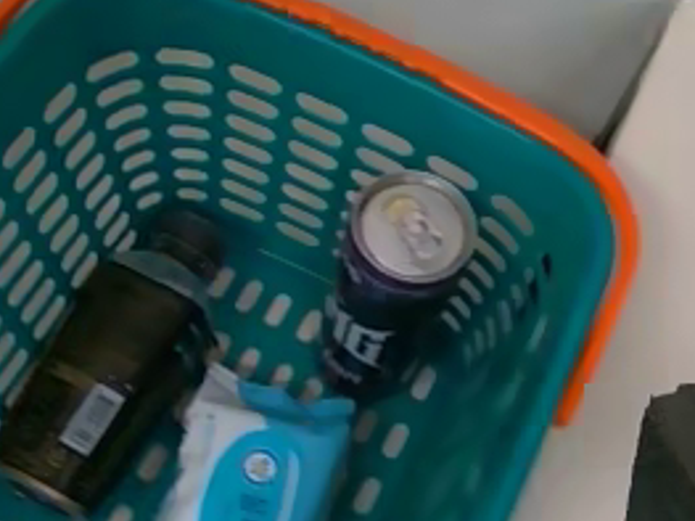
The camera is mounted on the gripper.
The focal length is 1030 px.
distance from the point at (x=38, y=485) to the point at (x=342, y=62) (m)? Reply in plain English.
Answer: The estimated distance from the point at (x=342, y=62) to the point at (x=38, y=485) is 0.239 m.
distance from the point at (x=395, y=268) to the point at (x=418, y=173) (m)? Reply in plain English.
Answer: The real-world distance between the point at (x=395, y=268) and the point at (x=418, y=173) is approximately 0.048 m.
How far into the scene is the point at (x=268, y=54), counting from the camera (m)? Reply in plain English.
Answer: From where the picture was taken, the point at (x=268, y=54) is about 0.471 m away.
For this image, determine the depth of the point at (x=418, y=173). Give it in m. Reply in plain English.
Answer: Relative to the camera, the point at (x=418, y=173) sits at a depth of 0.461 m.
